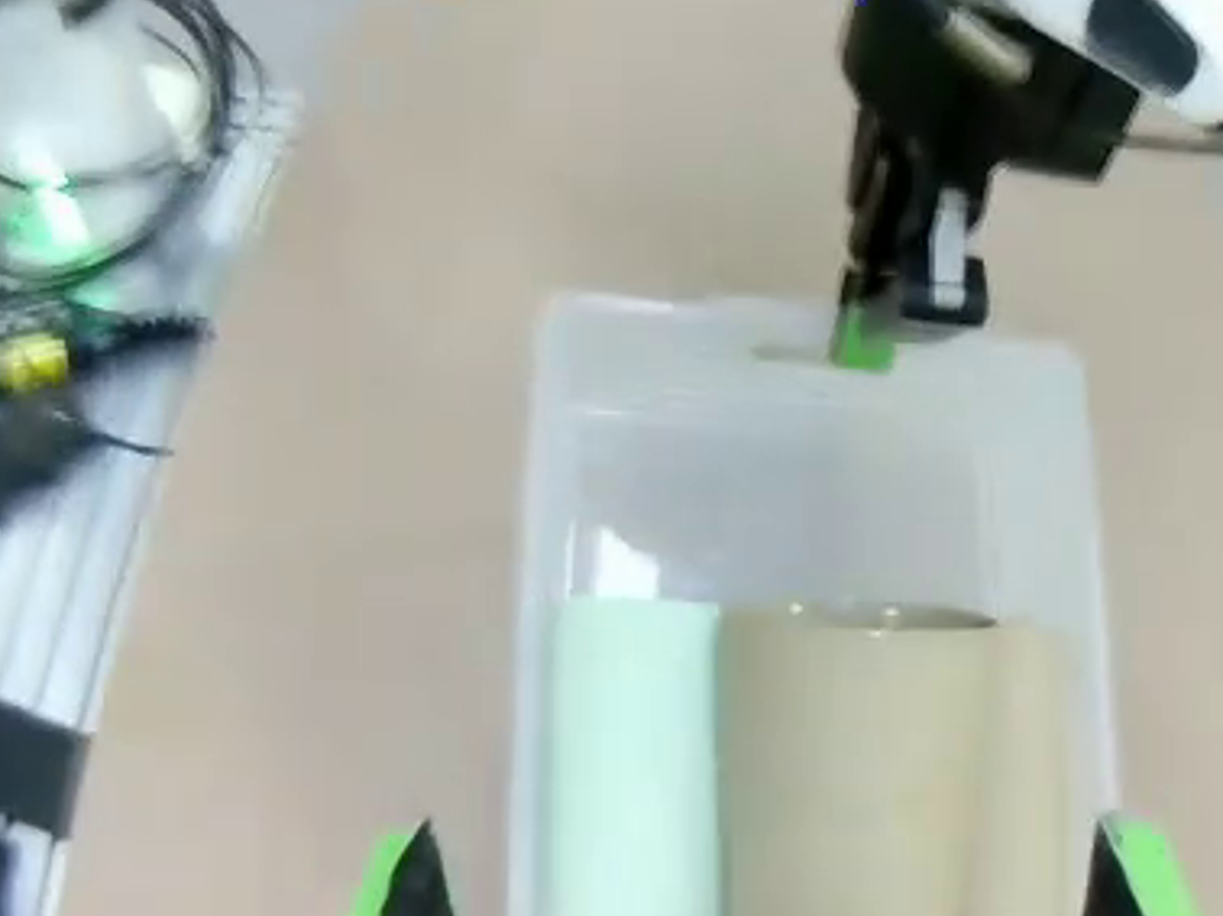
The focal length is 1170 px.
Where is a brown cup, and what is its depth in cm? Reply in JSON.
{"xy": [852, 713], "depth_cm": 31.8}
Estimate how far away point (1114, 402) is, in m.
0.619
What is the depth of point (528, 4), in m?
0.696
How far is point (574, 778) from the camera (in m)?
0.363
